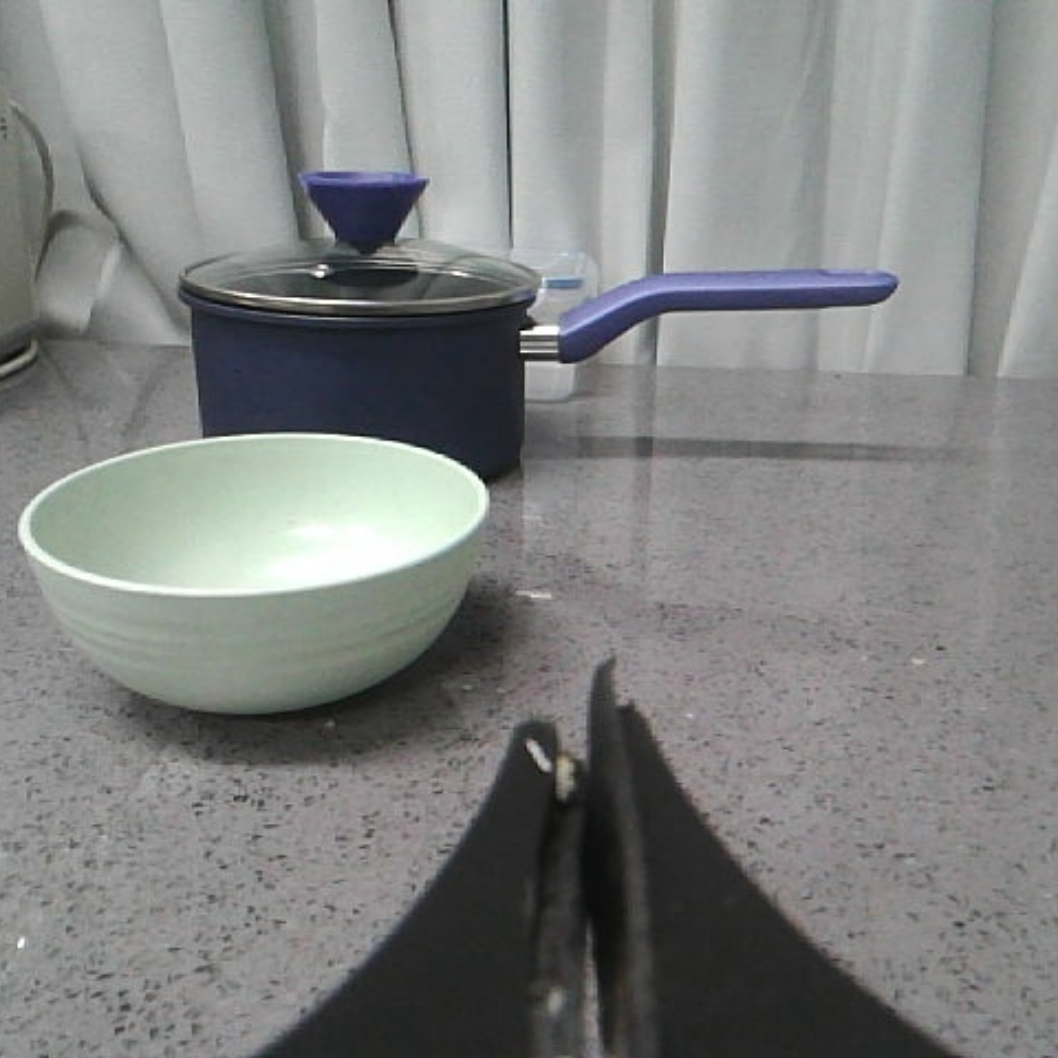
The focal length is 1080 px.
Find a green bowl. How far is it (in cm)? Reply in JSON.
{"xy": [254, 569], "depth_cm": 38.7}
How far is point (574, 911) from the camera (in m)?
0.089
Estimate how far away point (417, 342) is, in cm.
46.3
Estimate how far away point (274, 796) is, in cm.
28.5
